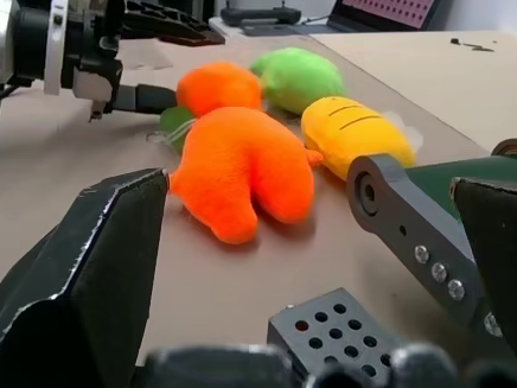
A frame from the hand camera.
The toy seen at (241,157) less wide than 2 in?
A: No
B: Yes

A

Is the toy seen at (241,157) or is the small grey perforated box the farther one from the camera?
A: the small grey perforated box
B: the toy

B

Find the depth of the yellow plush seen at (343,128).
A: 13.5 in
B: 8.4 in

A

